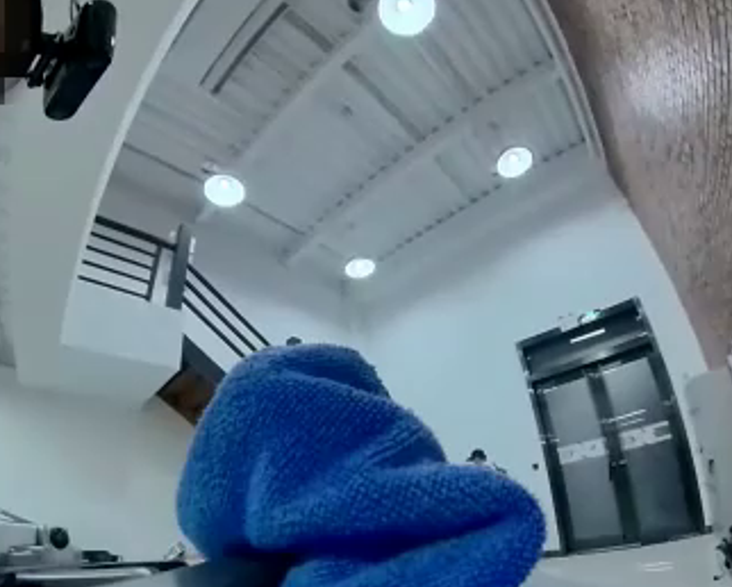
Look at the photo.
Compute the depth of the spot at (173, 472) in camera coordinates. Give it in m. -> 3.45 m
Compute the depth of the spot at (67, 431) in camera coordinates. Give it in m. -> 2.79 m
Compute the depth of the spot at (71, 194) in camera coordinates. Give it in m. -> 1.29 m
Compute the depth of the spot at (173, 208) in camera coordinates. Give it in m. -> 5.41 m
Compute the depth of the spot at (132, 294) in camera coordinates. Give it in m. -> 2.94 m
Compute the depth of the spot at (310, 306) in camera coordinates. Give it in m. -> 6.81 m
